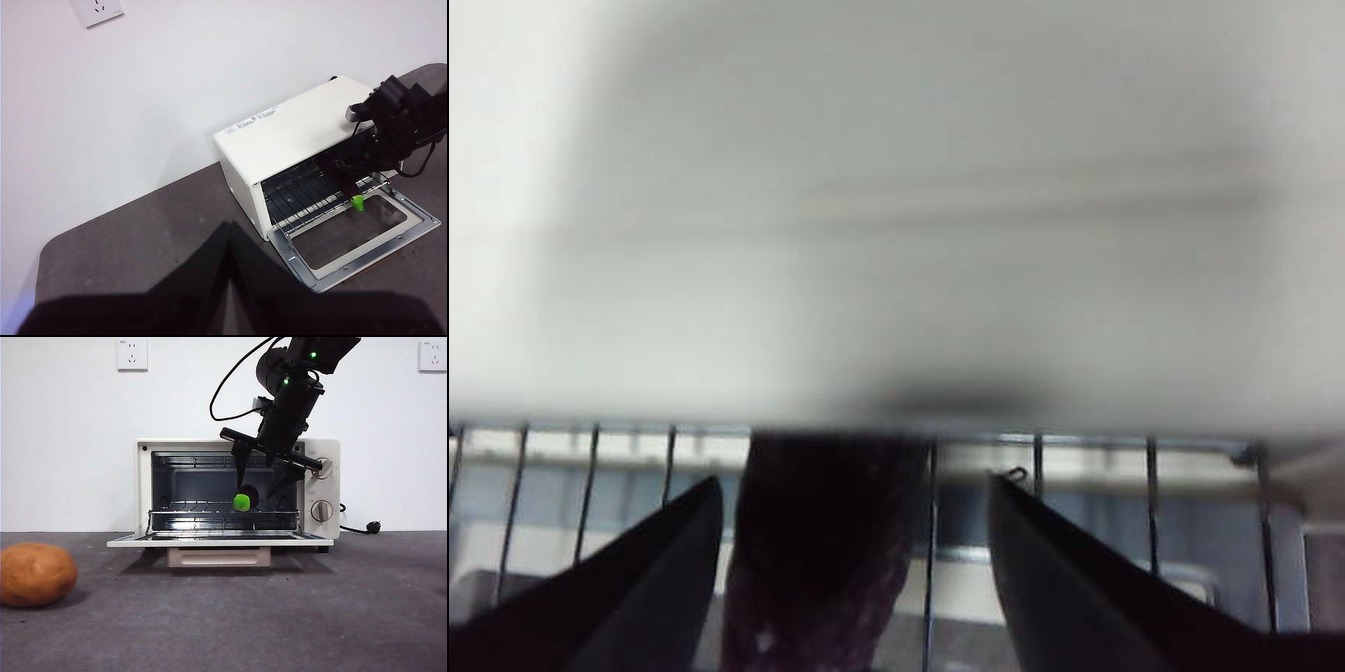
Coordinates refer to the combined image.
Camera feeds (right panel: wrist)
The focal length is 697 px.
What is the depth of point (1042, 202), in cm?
8.3
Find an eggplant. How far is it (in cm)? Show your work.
Pixel: (819, 579)
Edge pixels: (727, 574), (896, 598)
Size in pixels = √((896 − 727)² + (598 − 574)²) = 171 px
True size ≈ 3.2 cm
Distance from the camera = focal length × true size ÷ size in pixels = 697 × 3.2 ÷ 171 = 13.0 cm
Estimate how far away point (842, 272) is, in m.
0.090
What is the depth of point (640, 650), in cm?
9.3
